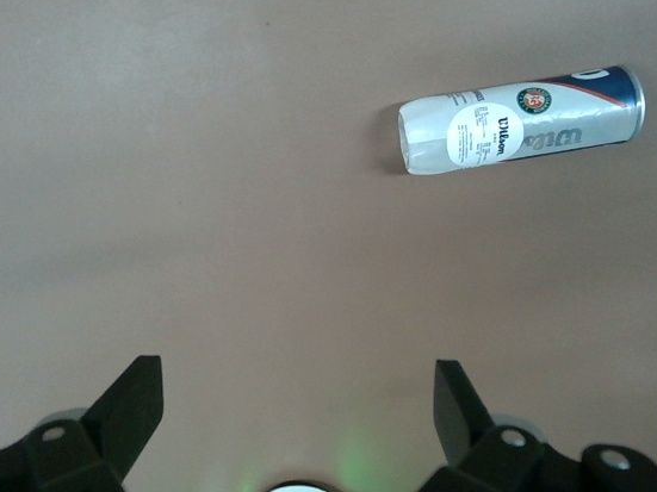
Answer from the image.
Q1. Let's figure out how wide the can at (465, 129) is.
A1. 6.7cm

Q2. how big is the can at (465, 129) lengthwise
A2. 21.9cm

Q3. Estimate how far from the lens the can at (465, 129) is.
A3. 41.8cm

